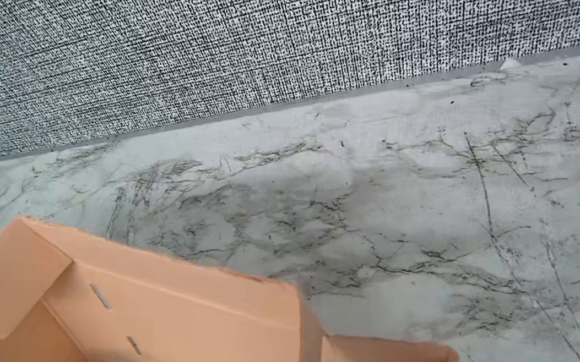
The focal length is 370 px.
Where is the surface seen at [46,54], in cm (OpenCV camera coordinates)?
(-30.1, -14.5, 48.6)

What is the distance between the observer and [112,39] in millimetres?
460

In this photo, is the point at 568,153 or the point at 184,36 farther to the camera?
the point at 184,36

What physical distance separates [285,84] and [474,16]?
0.696ft

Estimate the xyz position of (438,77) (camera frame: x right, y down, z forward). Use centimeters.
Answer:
(16.2, -10.4, 40.5)

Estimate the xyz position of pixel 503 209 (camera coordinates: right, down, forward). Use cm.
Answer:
(17.0, 2.2, 28.7)

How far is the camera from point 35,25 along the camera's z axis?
460 millimetres

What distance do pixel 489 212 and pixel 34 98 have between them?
23.18 inches

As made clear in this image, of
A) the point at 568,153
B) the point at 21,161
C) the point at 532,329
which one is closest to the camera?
the point at 532,329

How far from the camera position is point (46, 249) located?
0.203 metres

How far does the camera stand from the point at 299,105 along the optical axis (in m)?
0.447

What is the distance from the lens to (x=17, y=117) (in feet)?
1.878

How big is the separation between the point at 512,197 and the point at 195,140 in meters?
0.349

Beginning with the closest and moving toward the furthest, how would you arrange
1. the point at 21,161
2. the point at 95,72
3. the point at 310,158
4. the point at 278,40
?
the point at 310,158, the point at 278,40, the point at 95,72, the point at 21,161

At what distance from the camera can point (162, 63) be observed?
1.545ft

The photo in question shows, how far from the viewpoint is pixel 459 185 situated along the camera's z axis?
12.37 inches

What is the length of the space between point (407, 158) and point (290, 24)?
18.4cm

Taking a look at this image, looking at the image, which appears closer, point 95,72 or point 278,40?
point 278,40

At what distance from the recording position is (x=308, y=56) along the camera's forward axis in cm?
43.0

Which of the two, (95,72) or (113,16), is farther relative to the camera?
(95,72)

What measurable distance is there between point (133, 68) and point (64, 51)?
8.3 centimetres

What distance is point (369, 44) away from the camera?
406 mm

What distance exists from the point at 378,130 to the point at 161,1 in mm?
264
